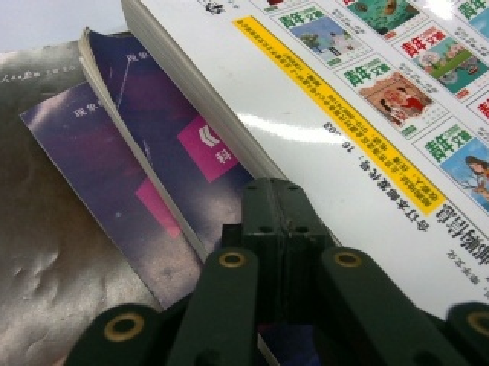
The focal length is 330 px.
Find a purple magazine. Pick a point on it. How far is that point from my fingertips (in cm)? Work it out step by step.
Where the fingertips would meet: at (272, 205), depth ≈ 11.4 cm
Purple magazine: at (72, 127), depth ≈ 13.6 cm
Ahead = object depth - fingertip depth = 13.6 - 11.4 = 2.2 cm
Right of the fingertips ≈ -8.0 cm
Down from the fingertips ≈ -3.1 cm
Total distance = √(ahead² + right² + down²) = √(2.2² + (-8.0)² + (-3.1)²) = 8.9 cm
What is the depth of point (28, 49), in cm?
16.5
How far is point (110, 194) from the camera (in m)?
0.125
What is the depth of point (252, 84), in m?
0.106
